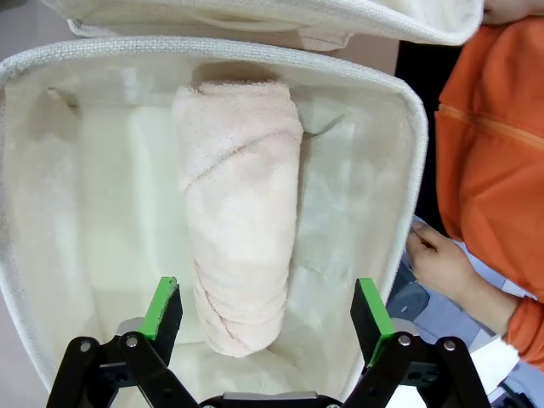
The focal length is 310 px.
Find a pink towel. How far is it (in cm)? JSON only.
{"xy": [239, 213], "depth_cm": 16.9}
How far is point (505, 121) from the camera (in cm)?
26.5
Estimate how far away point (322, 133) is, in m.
0.229
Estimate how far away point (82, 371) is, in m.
0.070
